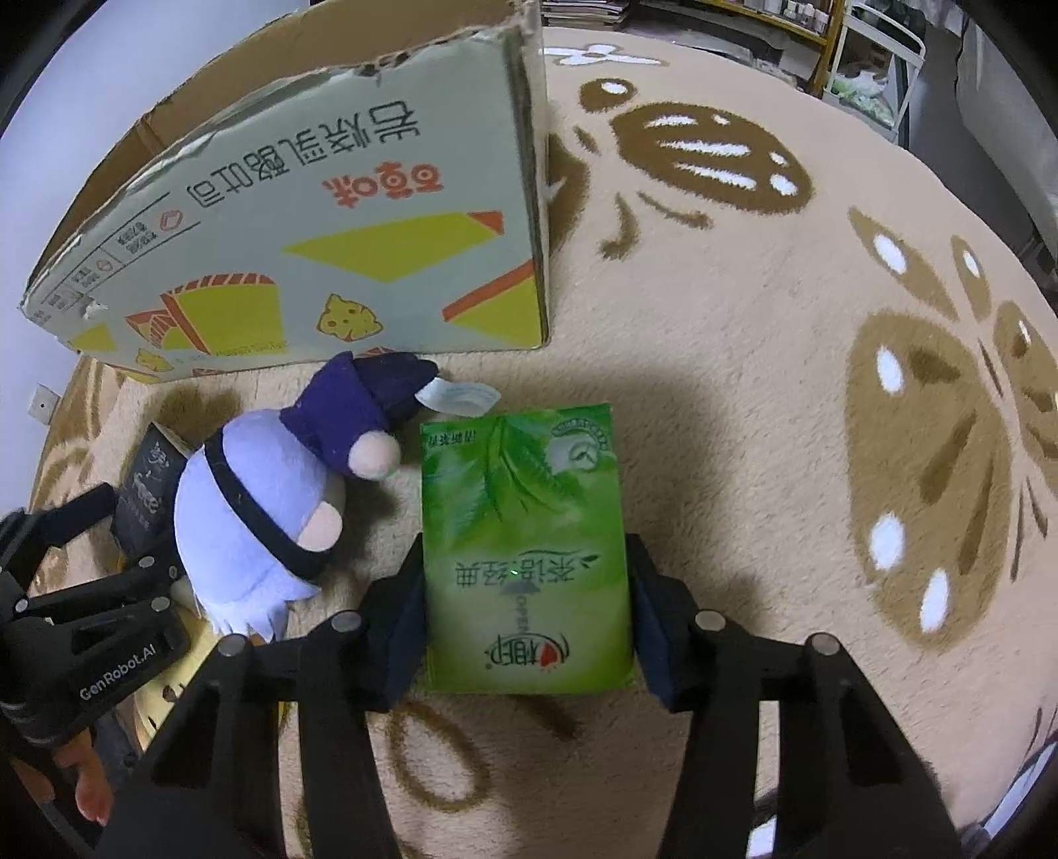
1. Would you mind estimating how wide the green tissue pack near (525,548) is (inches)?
~1.9 inches
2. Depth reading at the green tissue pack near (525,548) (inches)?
~3.7 inches
